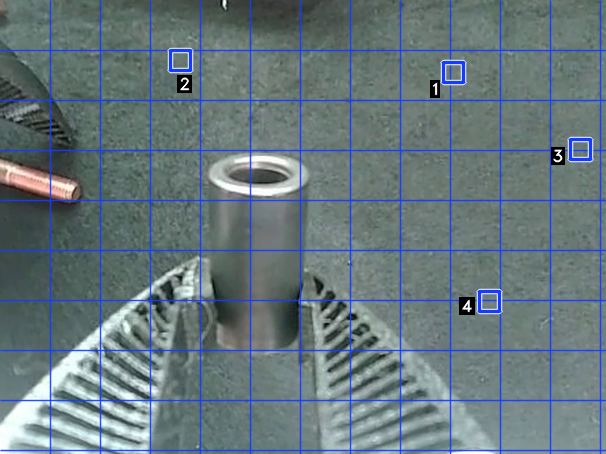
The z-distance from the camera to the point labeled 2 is 10.7 inches.
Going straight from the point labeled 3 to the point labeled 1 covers 2.2 inches.
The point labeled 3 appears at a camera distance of 9.4 inches.
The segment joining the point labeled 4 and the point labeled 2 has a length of 6.4 inches.
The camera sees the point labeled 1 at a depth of 9.9 inches.
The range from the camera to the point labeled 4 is 9.3 inches.
